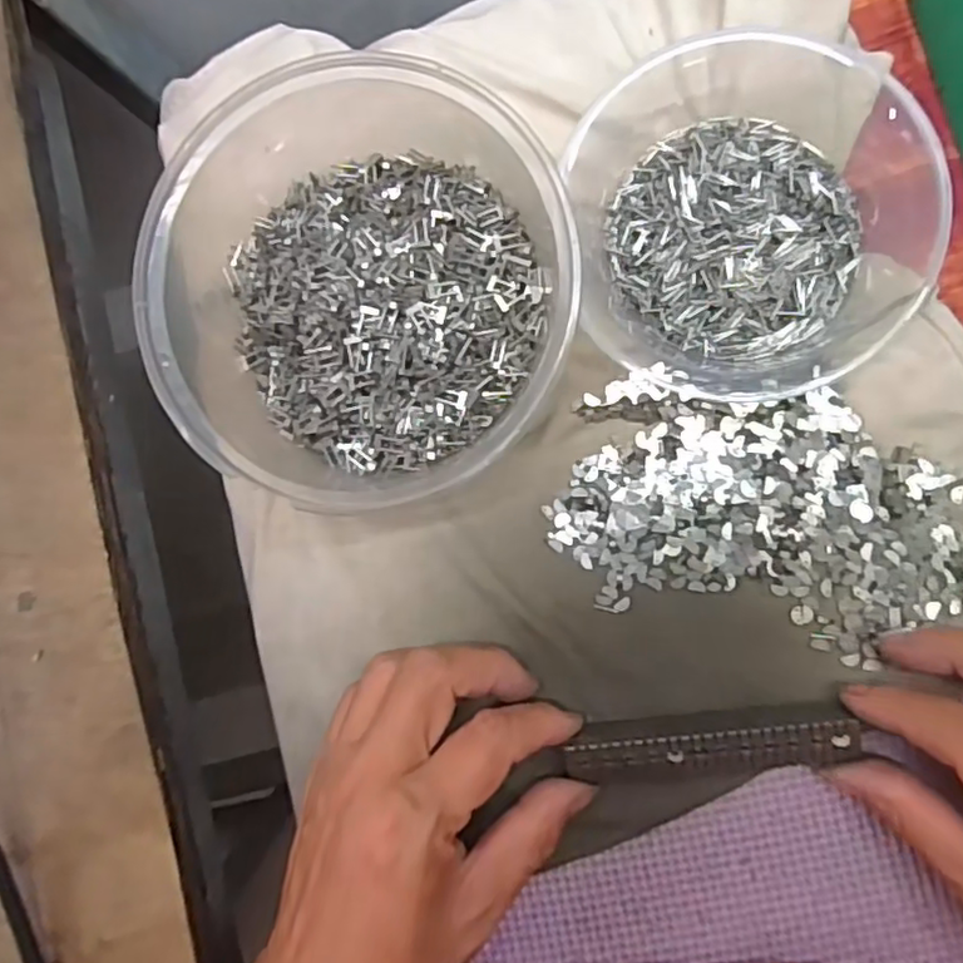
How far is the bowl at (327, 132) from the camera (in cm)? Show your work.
Opposite edges: (356, 52), (356, 515)
True span ≈ 16.1 cm
Span in pixels = 515 - 52 = 463 px
Focal length ≈ 750 px
Depth = focal length × true span / span in pixels = 750 × 16.1 / 463 = 26.1 cm
